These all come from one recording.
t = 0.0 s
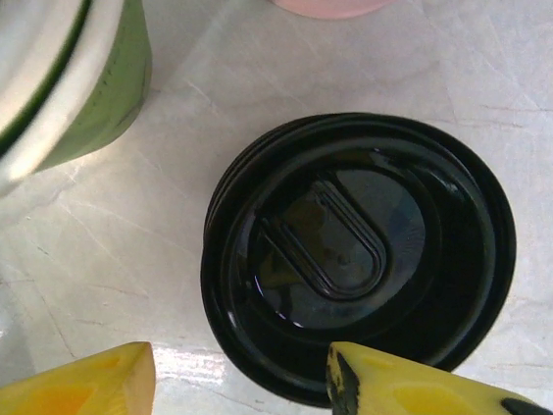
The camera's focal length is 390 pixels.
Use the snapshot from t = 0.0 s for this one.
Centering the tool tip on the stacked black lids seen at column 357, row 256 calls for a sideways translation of 4 centimeters to the right.
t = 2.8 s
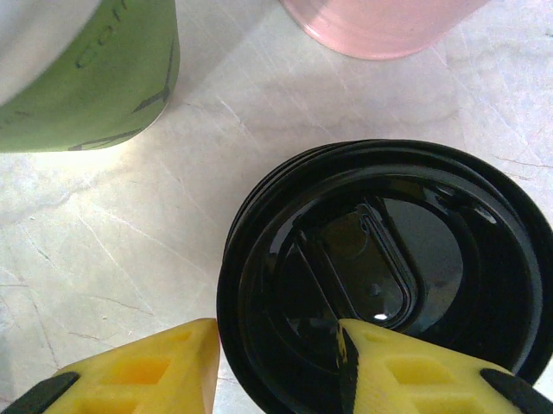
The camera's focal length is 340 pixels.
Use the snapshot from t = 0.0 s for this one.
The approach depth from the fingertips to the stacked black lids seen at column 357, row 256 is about 4 centimeters.
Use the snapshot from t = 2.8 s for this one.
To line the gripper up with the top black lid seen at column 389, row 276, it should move 4 centimeters to the right and 0 centimeters up.
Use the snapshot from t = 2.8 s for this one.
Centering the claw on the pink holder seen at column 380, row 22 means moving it 3 centimeters to the right and 8 centimeters up.
